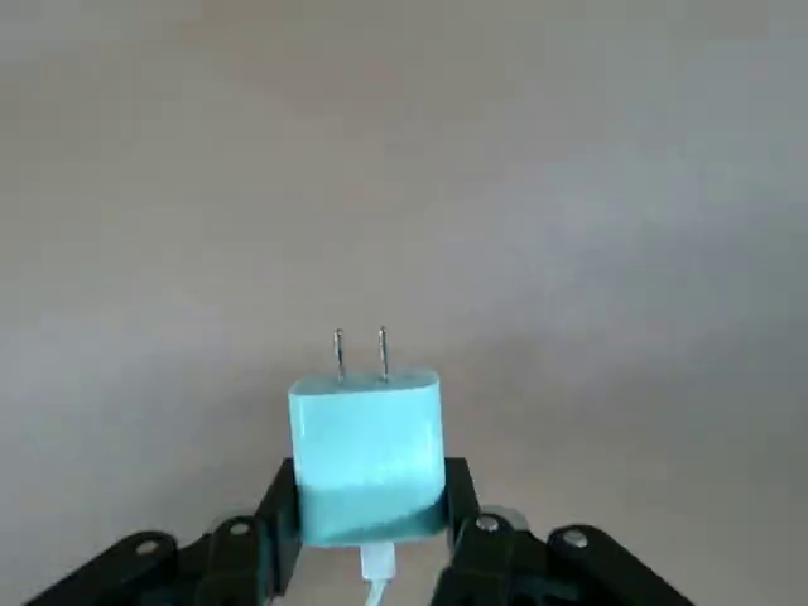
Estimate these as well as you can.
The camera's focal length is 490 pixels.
Find the true width of the white charger block @ [366, 432]. Give it in centimetres.
Around 4 cm.
If I'm looking through this camera, how far away is the white charger block @ [366, 432]? Give it in centimetres.
Around 12 cm.
